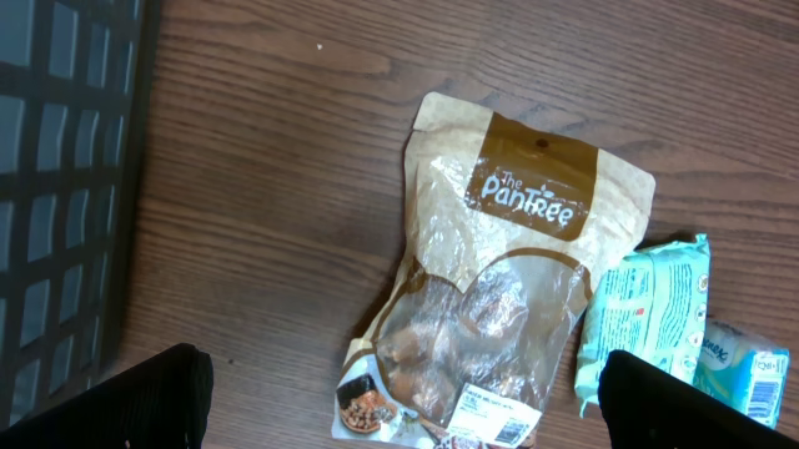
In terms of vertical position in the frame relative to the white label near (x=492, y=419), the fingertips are further up.
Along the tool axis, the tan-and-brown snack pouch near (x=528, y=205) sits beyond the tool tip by 5.6 in.
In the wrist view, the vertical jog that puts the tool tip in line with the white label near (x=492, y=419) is 5.7 in down.
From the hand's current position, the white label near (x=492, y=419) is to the right.
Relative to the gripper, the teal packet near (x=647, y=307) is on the right.
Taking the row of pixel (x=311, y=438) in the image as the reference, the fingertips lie above it.
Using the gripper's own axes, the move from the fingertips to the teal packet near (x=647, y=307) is 6.1 in right, 3.4 in down and 5.3 in forward.
